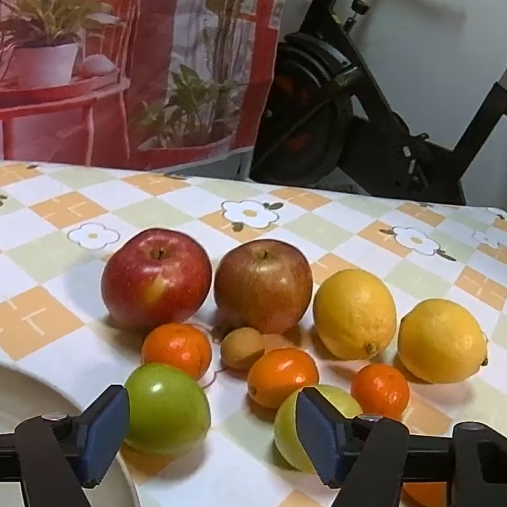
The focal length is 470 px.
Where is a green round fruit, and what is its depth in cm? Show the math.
Position in the image: (169, 409)
Edges: (167, 365), (167, 455)
Span in the image = 455 - 365 = 90 px
True span ≈ 4.4 cm
Distance from the camera = focal length · true span / span in the image = 470 · 4.4 / 90 = 23.0 cm
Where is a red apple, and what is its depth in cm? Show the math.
Position in the image: (158, 276)
Edges: (101, 292), (210, 262)
Span in the image = √((210 - 101)² + (292 - 262)²) = 113 px
True span ≈ 6.8 cm
Distance from the camera = focal length · true span / span in the image = 470 · 6.8 / 113 = 28.3 cm
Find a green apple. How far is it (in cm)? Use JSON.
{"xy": [283, 417], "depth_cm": 22.5}
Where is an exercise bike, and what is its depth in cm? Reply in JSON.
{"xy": [311, 138], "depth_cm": 135.8}
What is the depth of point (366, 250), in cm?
42.9
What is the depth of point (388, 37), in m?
1.305
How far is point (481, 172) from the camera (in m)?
1.270
